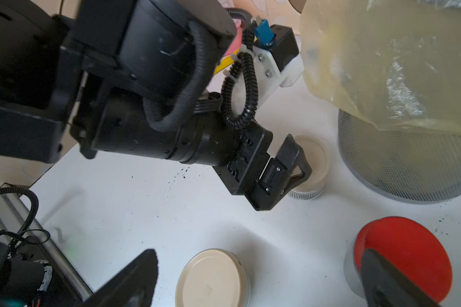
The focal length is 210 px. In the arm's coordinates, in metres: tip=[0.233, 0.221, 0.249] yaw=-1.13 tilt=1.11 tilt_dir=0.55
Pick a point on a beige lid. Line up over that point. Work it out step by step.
Beige lid: at (212, 294)
Spot straight below the gripper: (292, 293)
Error right in the image ≈ -0.091 m
Error up in the image ≈ -0.005 m
Image right, in the arm's axes = (cos(yaw), sin(yaw)) = (cos(-1.13), sin(-1.13)) = (0.427, -0.904)
Image up, in the arm's axes = (-sin(yaw), cos(yaw)) = (0.904, 0.427)
Move = error right × image right + error up × image up = -0.091 × (0.427, -0.904) + (-0.005) × (0.904, 0.427) = (-0.043, 0.080) m
Target = tip + move = (0.233, 0.221) + (-0.043, 0.080) = (0.190, 0.301) m
Distance to move = √((-0.043)² + 0.080²) = 0.091 m
Lined up before moving (within 0.02 m)? 0.091 ≥ 0.02, so no
